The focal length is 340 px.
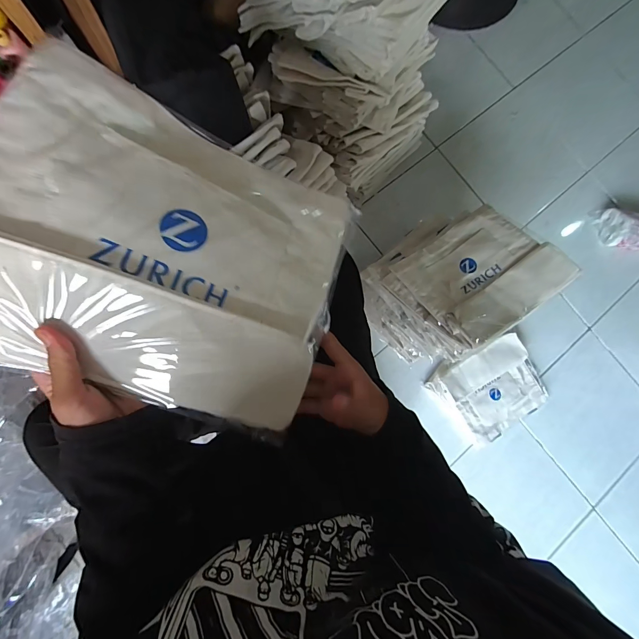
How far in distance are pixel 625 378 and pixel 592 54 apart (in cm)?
121.2

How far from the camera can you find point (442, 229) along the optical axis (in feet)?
2.676

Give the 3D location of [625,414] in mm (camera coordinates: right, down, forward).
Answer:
(995, 307, 1105)

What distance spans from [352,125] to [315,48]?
16.8cm

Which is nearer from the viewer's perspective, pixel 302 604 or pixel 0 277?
pixel 0 277

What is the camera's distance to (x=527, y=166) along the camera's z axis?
1.235 meters

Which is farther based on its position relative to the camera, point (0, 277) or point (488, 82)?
point (488, 82)

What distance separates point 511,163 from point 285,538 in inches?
55.76

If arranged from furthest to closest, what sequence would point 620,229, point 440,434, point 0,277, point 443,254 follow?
point 620,229, point 440,434, point 443,254, point 0,277

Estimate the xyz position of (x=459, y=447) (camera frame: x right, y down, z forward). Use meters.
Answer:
(0.415, 0.380, 1.010)

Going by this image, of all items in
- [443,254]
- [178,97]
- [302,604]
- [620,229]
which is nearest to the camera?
[302,604]

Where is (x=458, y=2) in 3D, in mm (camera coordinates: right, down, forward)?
(482, -1097, 1179)

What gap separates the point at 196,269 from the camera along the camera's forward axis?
274 millimetres

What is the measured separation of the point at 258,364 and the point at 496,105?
143.6 centimetres

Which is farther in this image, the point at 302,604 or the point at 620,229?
the point at 620,229

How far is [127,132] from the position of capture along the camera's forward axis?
0.914 ft

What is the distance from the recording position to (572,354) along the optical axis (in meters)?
1.144

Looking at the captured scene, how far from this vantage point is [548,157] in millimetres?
1228

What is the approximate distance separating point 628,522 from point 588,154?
4.053 feet

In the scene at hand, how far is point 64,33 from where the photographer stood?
24.20 inches

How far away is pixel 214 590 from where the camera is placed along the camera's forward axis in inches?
10.72

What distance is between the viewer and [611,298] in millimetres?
1132

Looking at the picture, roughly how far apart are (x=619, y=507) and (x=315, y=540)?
127.9 cm
